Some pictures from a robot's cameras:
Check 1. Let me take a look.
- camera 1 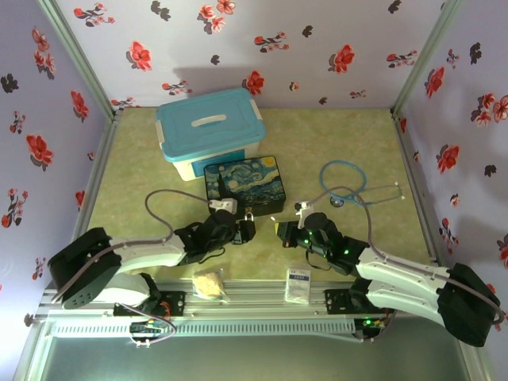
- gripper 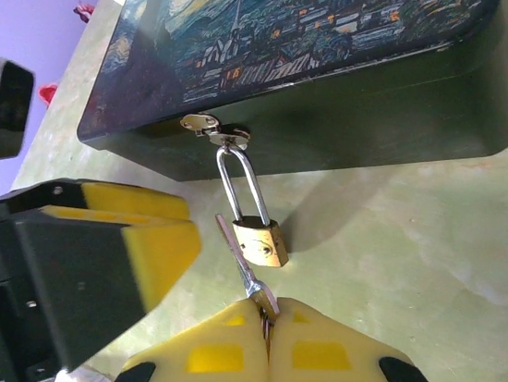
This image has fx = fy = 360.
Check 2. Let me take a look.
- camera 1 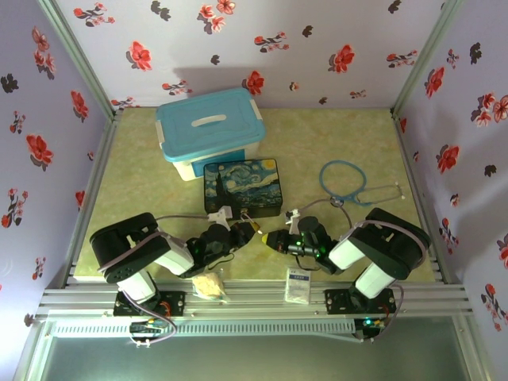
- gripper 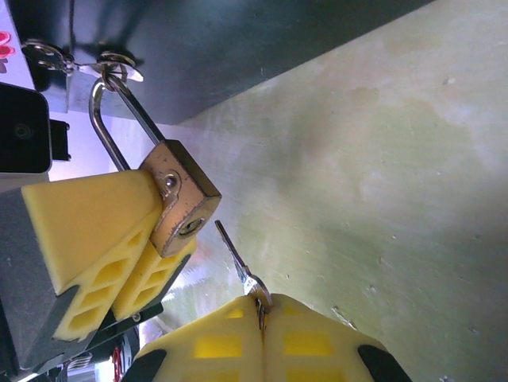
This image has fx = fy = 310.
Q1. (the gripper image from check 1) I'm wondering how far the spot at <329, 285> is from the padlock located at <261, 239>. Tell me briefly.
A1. About 4.3 centimeters apart.

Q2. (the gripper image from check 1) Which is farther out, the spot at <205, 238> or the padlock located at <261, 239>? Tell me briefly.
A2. The spot at <205, 238> is more distant.

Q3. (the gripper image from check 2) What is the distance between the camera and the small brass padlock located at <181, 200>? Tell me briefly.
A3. Roughly 9.3 centimeters.

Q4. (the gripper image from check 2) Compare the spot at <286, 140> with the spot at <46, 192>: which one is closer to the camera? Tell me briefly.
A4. It looks like the spot at <46, 192> is nearer.

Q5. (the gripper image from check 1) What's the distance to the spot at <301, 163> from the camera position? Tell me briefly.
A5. The camera is 20.8 centimeters from the spot at <301, 163>.

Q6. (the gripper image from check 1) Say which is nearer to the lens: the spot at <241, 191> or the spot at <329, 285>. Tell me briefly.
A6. The spot at <329, 285> is closer to the camera.

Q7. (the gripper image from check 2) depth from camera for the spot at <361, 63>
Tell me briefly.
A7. Around 8.9 centimeters.

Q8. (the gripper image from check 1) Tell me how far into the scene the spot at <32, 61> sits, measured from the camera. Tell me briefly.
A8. Around 63.7 centimeters.

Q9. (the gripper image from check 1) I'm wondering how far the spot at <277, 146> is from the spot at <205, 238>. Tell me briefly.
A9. Looks like 10.1 centimeters.

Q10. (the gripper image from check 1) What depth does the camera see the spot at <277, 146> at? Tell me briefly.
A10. About 18.9 centimeters.

